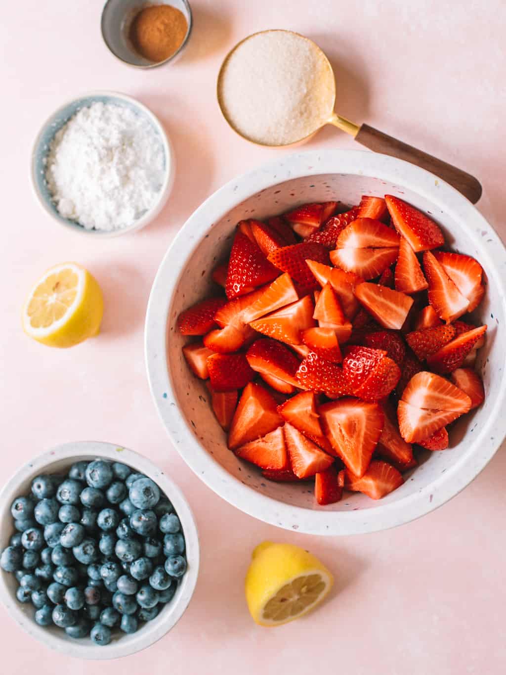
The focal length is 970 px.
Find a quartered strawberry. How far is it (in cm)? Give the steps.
Pixel: (353, 430)
Edge pixels: (343, 398), (365, 472)
Size in pixels = √((365 - 343)² + (472 - 398)²) = 77 px
Actual size ≈ 4.9 cm
Depth = focal length × actual size / size in pixels = 970 × 4.9 / 77 = 61.7 cm
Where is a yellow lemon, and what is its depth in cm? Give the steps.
Pixel: (63, 306)
Edge pixels: (38, 341), (88, 272)
Size in pixels = √((88 - 38)² + (341 - 272)²) = 85 px
Actual size ≈ 6.5 cm
Depth = focal length × actual size / size in pixels = 970 × 6.5 / 85 = 74.2 cm
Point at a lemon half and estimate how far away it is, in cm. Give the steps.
Pixel: (284, 583)
Edge pixels: (247, 603), (321, 563)
Size in pixels = √((321 - 247)² + (603 - 563)²) = 84 px
Actual size ≈ 6.1 cm
Depth = focal length × actual size / size in pixels = 970 × 6.1 / 84 = 70.4 cm
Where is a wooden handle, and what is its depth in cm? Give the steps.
Pixel: (419, 160)
Edge pixels: (359, 129), (480, 190)
Size in pixels = √((480 - 359)² + (190 - 129)²) = 136 px
Actual size ≈ 9.6 cm
Depth = focal length × actual size / size in pixels = 970 × 9.6 / 136 = 68.5 cm
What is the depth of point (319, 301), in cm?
62.5
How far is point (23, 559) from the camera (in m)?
0.71
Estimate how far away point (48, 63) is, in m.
0.78
